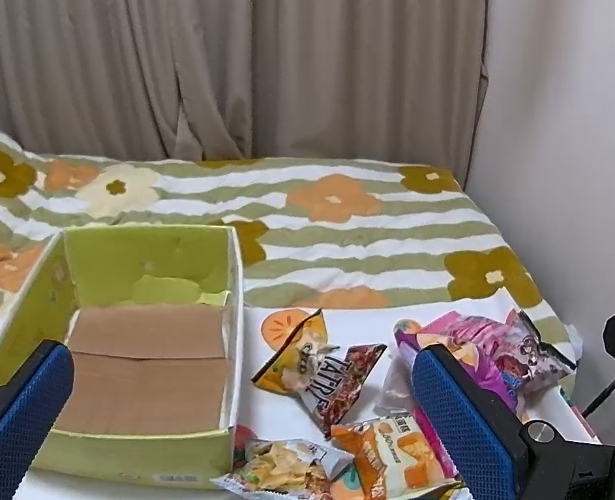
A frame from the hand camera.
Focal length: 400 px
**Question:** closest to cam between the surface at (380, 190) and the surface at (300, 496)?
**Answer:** The surface at (300, 496), it seems.

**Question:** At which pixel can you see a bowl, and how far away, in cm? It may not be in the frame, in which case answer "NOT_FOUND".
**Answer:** NOT_FOUND

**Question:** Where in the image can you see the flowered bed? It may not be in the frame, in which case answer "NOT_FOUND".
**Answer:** (344, 224)

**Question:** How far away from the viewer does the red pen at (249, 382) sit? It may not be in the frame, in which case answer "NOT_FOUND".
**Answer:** NOT_FOUND

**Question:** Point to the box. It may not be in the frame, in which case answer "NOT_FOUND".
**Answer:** (128, 328)

